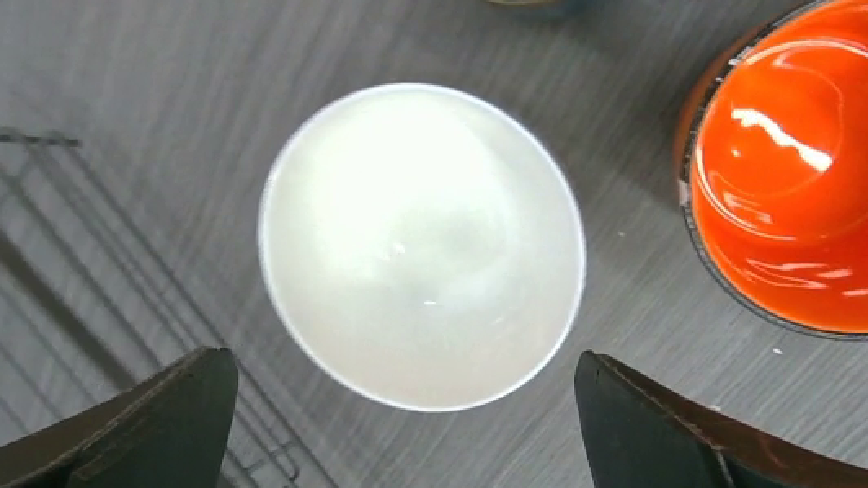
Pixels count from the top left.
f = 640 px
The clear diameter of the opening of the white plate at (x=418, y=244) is 4.3 inches.
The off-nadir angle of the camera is 22 degrees.
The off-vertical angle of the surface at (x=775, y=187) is 87 degrees.
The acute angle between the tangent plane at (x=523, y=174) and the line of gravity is 27 degrees.
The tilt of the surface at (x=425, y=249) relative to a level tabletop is 17 degrees.
